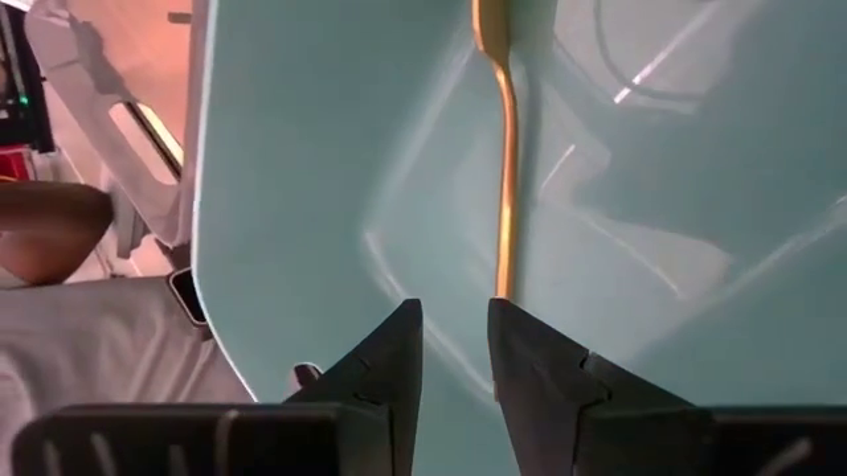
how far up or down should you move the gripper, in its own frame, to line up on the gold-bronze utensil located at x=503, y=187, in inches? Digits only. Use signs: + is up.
0.8
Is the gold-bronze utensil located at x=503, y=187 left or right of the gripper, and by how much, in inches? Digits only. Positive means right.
0.7
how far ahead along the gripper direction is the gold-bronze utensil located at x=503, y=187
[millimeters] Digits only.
53
